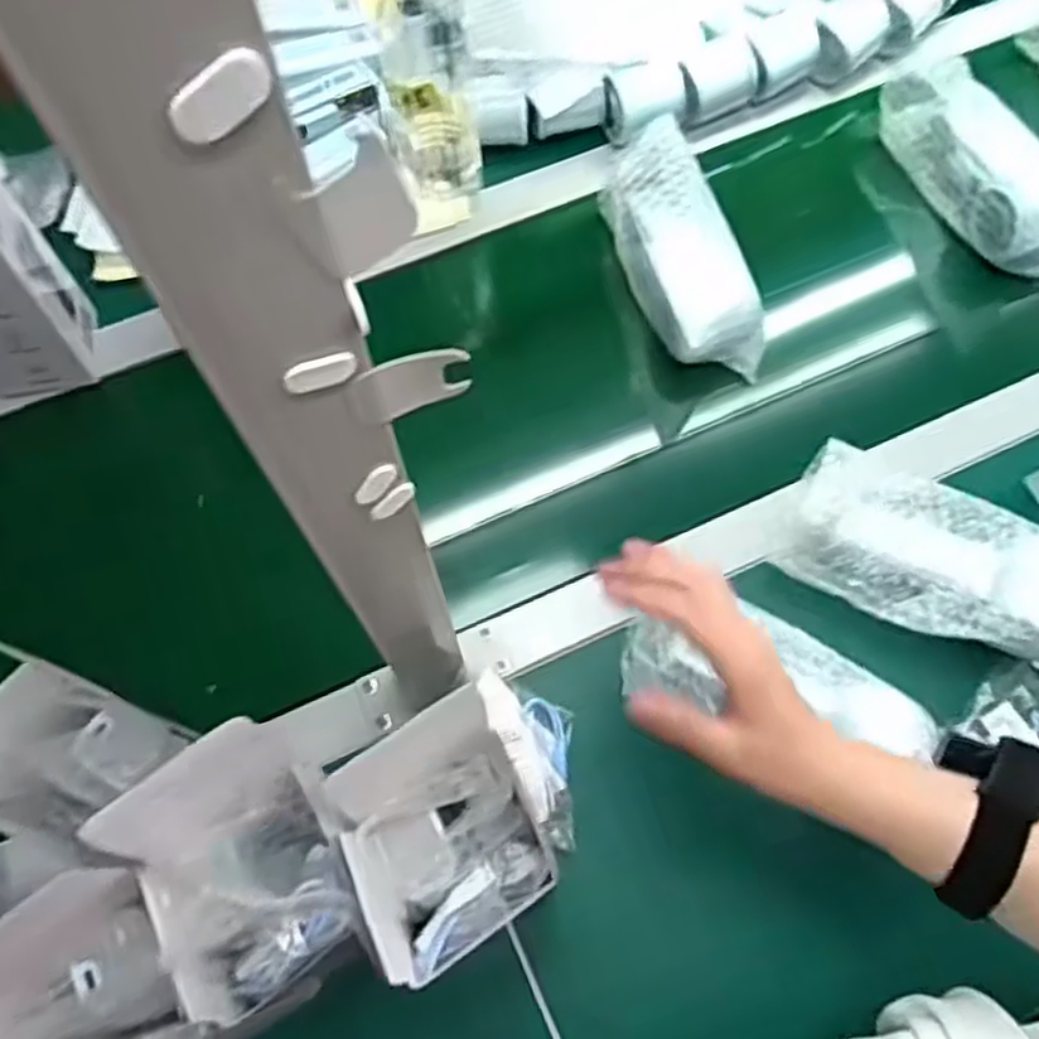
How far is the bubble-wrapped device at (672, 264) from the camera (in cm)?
65.5
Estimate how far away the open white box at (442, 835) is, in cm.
35.9
